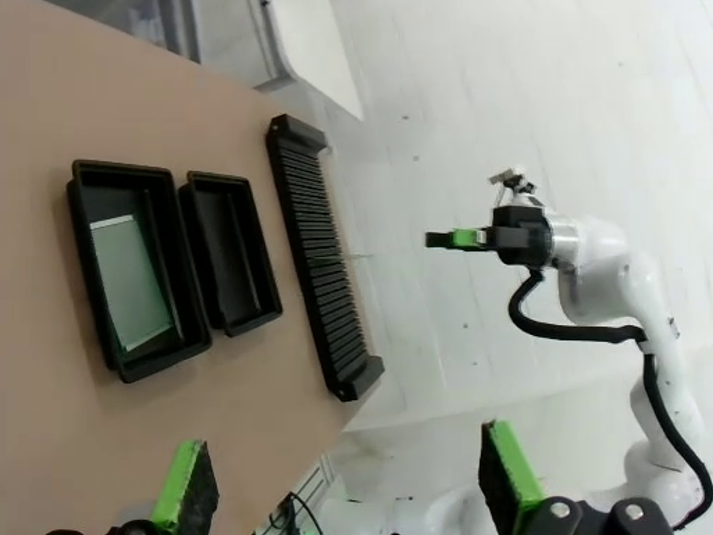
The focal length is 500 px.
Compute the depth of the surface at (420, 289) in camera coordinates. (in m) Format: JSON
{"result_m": 2.00}
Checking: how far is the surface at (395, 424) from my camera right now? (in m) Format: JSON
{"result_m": 2.02}
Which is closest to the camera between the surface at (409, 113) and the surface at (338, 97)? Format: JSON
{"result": "surface at (338, 97)"}
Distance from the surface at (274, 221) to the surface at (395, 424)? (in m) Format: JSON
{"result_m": 1.47}
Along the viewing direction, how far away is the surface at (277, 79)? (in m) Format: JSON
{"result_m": 1.27}
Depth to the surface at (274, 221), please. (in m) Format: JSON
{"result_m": 0.77}
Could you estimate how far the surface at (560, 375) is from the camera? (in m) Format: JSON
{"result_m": 1.82}
